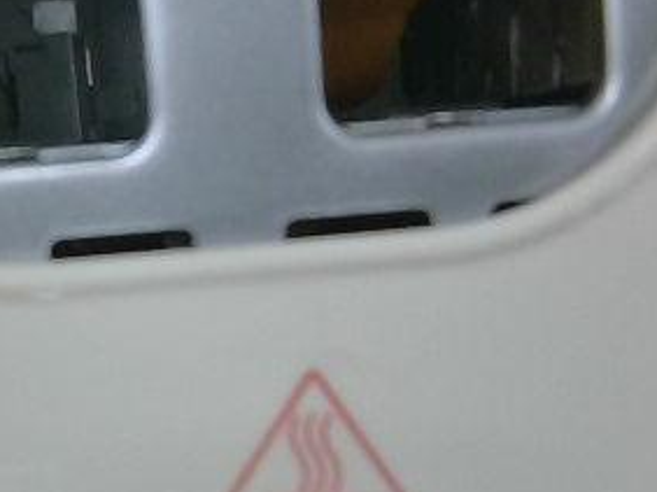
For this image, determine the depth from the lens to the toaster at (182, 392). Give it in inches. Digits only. 3.8
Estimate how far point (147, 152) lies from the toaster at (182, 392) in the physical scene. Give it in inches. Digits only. 0.9
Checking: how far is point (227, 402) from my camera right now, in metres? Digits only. 0.098
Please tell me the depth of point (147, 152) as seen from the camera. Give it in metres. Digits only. 0.100
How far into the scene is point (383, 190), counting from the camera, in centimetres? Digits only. 10.2
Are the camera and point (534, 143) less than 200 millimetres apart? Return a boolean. True
